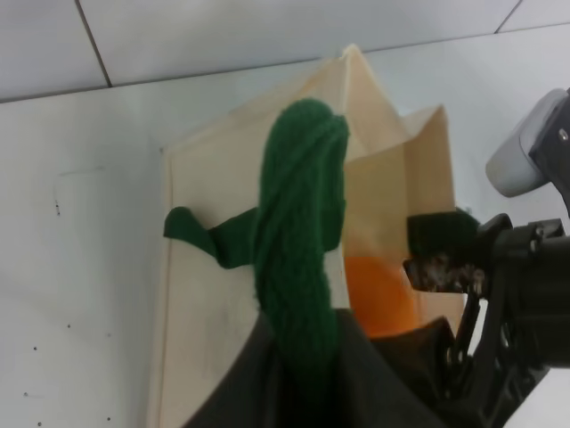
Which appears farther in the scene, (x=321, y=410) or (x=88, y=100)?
(x=88, y=100)

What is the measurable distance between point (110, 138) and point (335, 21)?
0.707 ft

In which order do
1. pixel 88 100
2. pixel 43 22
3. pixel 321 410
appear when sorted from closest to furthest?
pixel 321 410 → pixel 43 22 → pixel 88 100

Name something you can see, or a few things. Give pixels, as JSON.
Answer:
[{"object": "handle", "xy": [297, 205]}, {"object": "bag", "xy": [215, 268]}, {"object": "orange", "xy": [378, 290]}]

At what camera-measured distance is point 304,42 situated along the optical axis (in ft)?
1.560

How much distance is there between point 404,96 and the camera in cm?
52.2

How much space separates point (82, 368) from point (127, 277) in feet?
0.254

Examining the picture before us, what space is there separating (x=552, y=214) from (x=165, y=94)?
377mm

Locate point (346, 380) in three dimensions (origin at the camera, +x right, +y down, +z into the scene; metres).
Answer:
(0.009, 0.027, 0.091)

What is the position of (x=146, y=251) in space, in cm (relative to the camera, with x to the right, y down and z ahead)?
(-12.0, 2.8, 45.2)

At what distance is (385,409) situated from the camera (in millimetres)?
82

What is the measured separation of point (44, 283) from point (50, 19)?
0.203m

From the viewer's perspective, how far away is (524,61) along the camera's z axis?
0.551 meters

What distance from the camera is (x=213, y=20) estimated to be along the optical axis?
41.0 centimetres

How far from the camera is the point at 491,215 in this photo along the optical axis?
0.508 meters

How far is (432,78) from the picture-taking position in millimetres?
531

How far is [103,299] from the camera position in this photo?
0.440m

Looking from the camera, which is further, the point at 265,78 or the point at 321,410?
the point at 265,78
